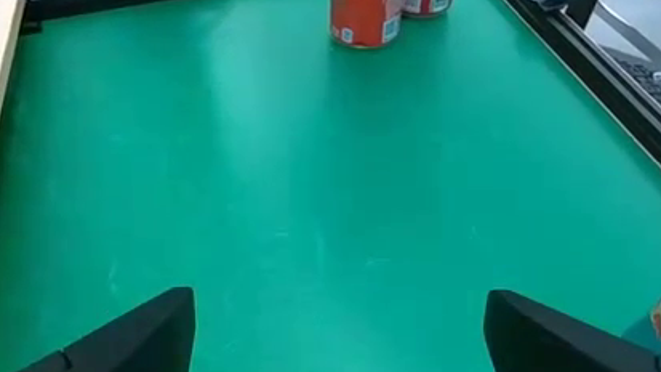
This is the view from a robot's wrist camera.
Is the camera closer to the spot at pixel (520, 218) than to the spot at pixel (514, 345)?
no
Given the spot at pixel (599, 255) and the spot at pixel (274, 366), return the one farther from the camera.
the spot at pixel (599, 255)
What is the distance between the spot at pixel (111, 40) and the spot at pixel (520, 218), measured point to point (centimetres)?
40.8 cm
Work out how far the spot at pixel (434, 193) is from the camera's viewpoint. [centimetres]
39.1 cm
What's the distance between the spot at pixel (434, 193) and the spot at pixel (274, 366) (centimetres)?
17.5 cm
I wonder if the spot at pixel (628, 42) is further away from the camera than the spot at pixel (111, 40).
yes
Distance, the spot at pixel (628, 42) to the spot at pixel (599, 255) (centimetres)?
208.2 cm
